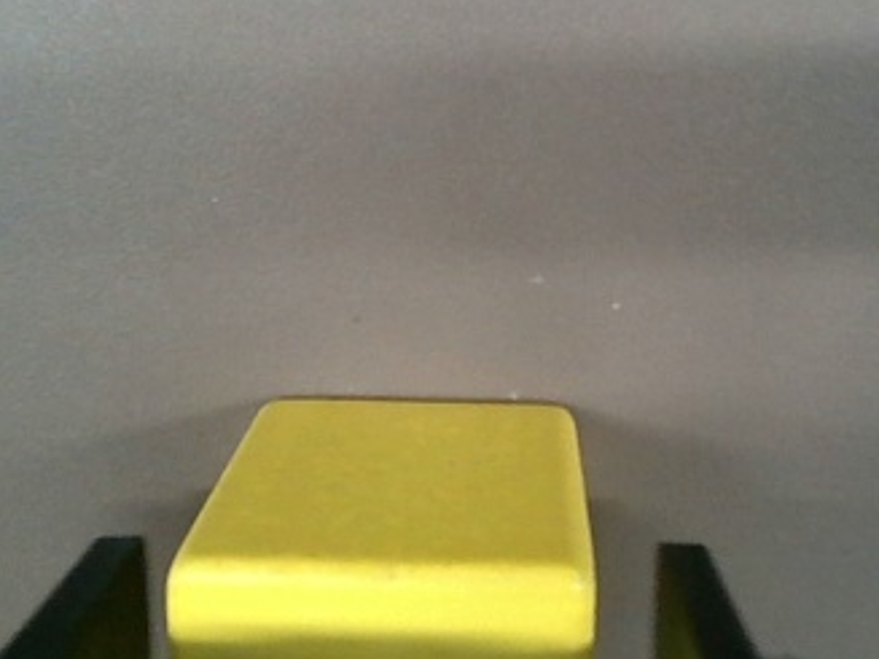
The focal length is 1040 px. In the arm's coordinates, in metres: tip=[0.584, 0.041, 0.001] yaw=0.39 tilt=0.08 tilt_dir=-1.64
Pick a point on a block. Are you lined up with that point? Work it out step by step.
Block: at (380, 590)
Where the gripper would land: (411, 584)
Gap right in the picture: about 0.000 m
Gap up in the picture: about 0.024 m
Picture right, in the arm's axes = (cos(yaw), sin(yaw)) = (cos(0.39), sin(0.39)) = (0.925, 0.380)
Picture up, in the arm's axes = (-sin(yaw), cos(yaw)) = (-0.380, 0.925)
Move = gap right * picture right + gap up * picture up = 0.000 * (0.925, 0.380) + 0.024 * (-0.380, 0.925) = (-0.009, 0.022) m
Target = tip + move = (0.584, 0.041) + (-0.009, 0.022) = (0.575, 0.063) m
Distance to move = sqrt((-0.009)^2 + 0.022^2) = 0.024 m
Lined up (within 0.02 m)? 0.024 >= 0.02, so no
